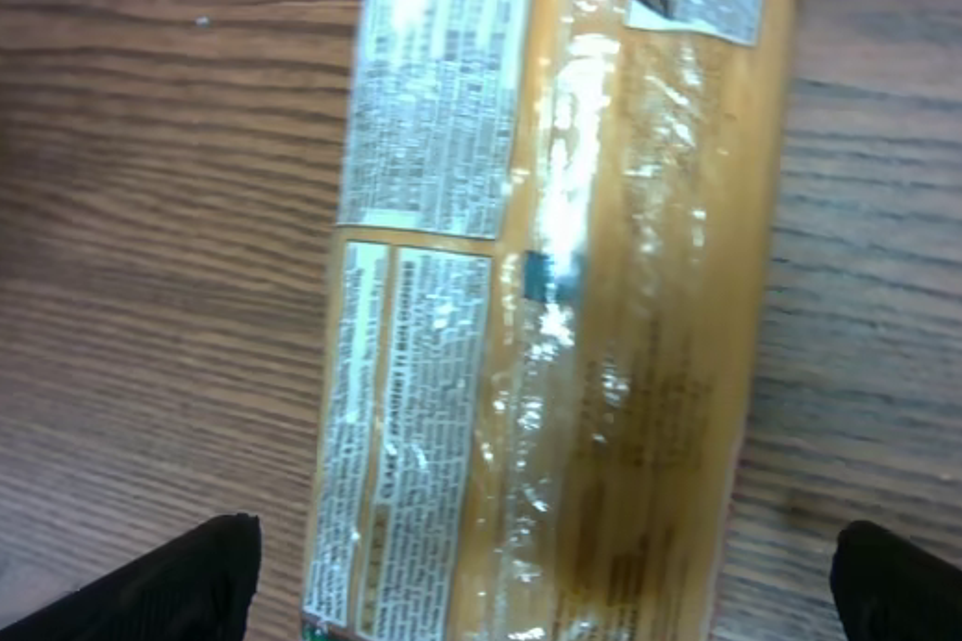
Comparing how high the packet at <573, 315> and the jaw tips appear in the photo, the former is higher.
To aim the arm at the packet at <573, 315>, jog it 0.4 cm right and 3.1 cm up.
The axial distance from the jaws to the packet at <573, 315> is 2.0 cm.
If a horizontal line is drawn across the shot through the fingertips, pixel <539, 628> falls below it.
